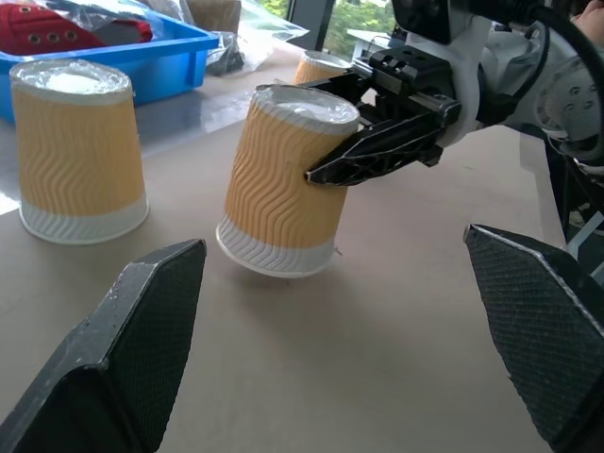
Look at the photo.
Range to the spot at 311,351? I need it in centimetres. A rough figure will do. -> 20cm
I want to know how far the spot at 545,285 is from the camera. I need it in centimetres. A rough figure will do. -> 7cm
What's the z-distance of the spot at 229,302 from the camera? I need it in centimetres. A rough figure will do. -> 21cm
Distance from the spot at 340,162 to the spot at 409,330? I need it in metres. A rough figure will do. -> 0.12m
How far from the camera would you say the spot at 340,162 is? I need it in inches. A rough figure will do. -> 7in
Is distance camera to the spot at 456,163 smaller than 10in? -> No
